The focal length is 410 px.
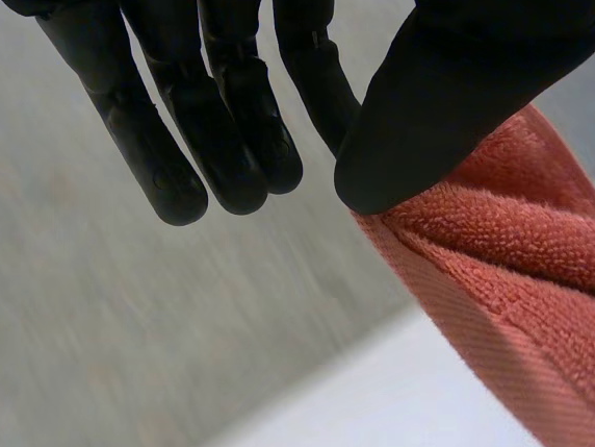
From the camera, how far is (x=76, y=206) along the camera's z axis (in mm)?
527

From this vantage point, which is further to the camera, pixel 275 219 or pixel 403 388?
pixel 275 219

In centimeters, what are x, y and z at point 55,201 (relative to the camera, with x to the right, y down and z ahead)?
(-31.4, -2.9, 52.0)

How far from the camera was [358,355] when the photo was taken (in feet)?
1.970

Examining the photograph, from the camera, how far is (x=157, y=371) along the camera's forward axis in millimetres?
538

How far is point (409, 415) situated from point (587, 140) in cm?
75.0

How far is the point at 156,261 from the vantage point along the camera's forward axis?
1.814 ft

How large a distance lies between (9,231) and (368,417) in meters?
0.482

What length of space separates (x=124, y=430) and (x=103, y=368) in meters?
0.084

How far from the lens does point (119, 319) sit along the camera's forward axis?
1.739 ft

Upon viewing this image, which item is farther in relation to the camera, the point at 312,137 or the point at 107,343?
the point at 312,137

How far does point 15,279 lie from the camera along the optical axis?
1.630ft

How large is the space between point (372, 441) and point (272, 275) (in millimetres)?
271

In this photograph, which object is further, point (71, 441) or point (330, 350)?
point (330, 350)

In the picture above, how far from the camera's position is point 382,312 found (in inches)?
25.76

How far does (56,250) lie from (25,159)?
12.4cm

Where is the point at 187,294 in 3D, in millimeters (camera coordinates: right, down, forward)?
(-151, 98, 561)

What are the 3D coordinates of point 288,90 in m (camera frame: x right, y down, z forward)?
(-0.014, -0.212, 0.644)

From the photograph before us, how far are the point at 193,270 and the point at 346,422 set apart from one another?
0.909 feet

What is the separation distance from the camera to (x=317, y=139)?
25.63 inches

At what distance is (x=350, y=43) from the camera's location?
0.690m
